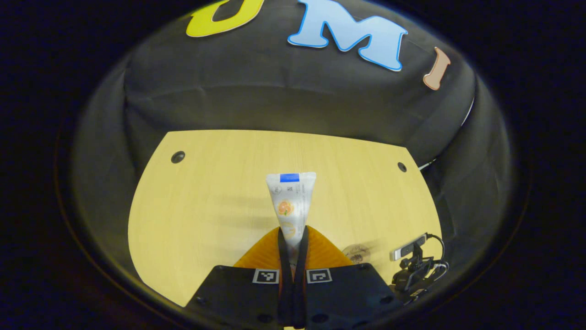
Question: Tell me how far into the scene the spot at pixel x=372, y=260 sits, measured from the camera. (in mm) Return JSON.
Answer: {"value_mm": 289}

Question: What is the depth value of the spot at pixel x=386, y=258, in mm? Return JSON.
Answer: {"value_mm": 288}

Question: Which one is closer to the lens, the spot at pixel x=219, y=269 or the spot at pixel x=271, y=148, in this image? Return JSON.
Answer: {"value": "spot at pixel x=219, y=269"}

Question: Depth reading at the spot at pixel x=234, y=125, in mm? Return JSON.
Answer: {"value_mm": 570}

